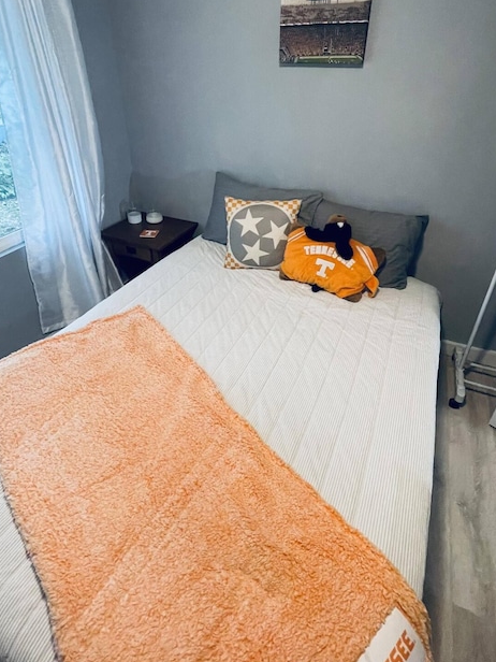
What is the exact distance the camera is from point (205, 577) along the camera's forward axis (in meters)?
0.85

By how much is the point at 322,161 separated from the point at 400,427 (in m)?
1.41

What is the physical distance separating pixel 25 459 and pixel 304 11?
6.74ft

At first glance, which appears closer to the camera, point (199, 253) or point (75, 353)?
point (75, 353)

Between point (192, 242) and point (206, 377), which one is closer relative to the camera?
point (206, 377)

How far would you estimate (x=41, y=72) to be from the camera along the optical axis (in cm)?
158

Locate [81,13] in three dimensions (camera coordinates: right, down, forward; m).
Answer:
(-0.90, -1.72, 1.77)

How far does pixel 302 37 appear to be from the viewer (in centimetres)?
157

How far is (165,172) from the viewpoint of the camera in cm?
231

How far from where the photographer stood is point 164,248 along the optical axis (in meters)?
2.20

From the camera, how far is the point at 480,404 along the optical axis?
1952 millimetres

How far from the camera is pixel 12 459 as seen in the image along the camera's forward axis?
1.03m

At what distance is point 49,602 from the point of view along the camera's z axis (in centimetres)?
81

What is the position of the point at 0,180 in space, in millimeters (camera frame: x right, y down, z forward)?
(-1274, -789, 1807)

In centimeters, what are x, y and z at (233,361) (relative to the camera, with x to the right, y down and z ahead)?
(-5, 10, 136)

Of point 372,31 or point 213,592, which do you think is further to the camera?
point 372,31

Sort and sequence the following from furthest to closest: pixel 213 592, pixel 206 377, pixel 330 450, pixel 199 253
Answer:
1. pixel 199 253
2. pixel 206 377
3. pixel 330 450
4. pixel 213 592

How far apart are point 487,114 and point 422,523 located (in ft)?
5.37

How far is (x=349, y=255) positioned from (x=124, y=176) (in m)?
1.63

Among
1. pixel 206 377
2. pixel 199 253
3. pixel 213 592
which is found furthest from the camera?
pixel 199 253

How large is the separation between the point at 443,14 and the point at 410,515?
6.05ft

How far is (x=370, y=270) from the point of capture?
5.49ft

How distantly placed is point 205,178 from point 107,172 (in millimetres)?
625
